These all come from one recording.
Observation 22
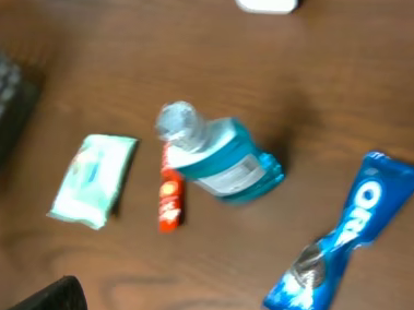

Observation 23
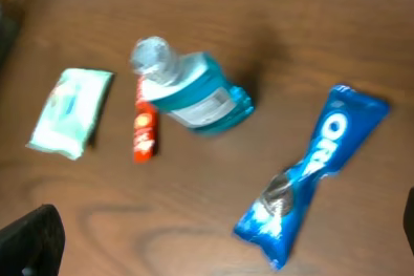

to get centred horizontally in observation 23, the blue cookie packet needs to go left.
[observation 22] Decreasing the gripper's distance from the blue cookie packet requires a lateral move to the right.
